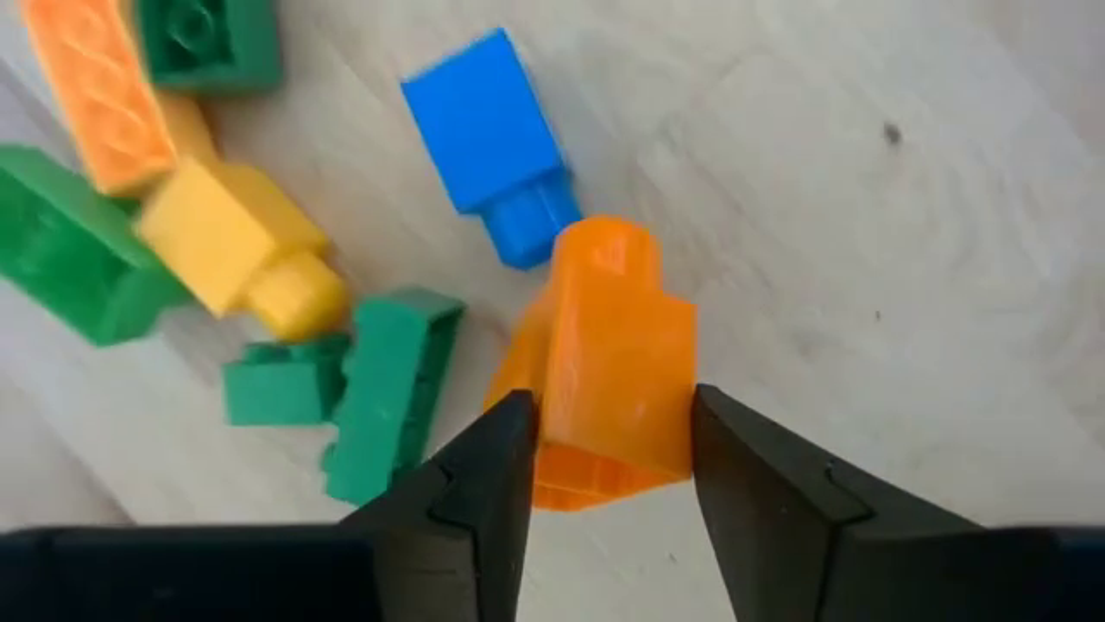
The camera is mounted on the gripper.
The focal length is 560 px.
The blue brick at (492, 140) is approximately 3.3 cm in width.
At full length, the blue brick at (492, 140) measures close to 6.1 cm.
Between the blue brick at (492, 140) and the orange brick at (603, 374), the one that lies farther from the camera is the blue brick.
